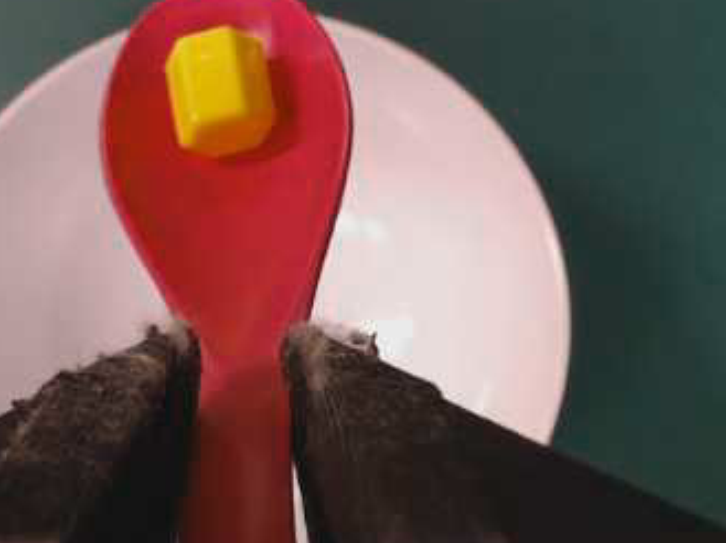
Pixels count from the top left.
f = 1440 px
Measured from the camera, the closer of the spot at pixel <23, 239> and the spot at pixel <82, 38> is the spot at pixel <23, 239>.
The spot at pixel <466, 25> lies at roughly 0.426m from the camera.
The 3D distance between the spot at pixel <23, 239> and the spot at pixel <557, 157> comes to 0.153m.
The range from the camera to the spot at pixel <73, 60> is 0.343m.
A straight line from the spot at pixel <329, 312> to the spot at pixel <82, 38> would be 0.114m long.
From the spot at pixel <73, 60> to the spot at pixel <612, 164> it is 0.158m.
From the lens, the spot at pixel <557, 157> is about 0.414m away.
